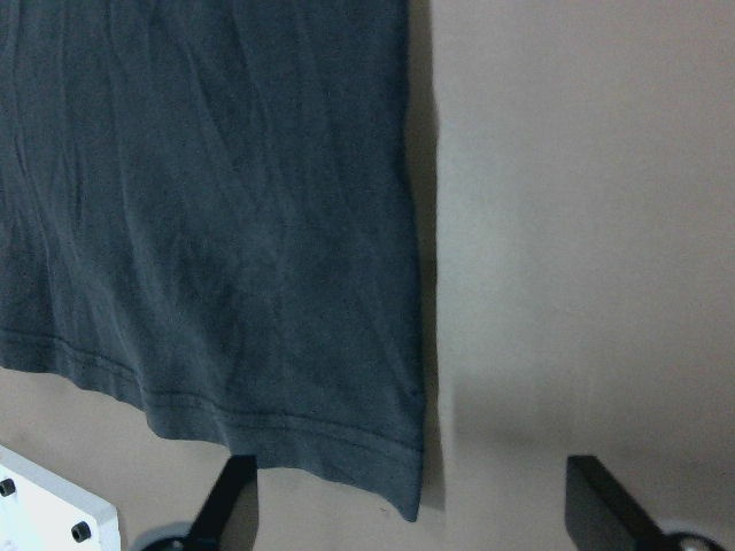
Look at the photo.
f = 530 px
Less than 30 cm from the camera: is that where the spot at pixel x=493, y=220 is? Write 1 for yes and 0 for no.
1
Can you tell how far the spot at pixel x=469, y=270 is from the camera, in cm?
From the lens, the spot at pixel x=469, y=270 is about 15.5 cm away.
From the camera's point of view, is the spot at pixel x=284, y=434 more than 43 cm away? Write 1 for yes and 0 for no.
0
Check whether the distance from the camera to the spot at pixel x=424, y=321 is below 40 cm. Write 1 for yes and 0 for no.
1
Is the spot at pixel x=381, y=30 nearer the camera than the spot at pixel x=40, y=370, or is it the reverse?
Of the spot at pixel x=381, y=30 and the spot at pixel x=40, y=370, the lower depth value goes to the spot at pixel x=381, y=30.
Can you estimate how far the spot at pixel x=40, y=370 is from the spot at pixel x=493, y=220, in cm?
A string stretched from the spot at pixel x=493, y=220 to the spot at pixel x=40, y=370 would measure 25.0 cm.
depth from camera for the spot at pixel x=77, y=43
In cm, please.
Along the camera's viewing axis, the spot at pixel x=77, y=43 is 21.0 cm out.
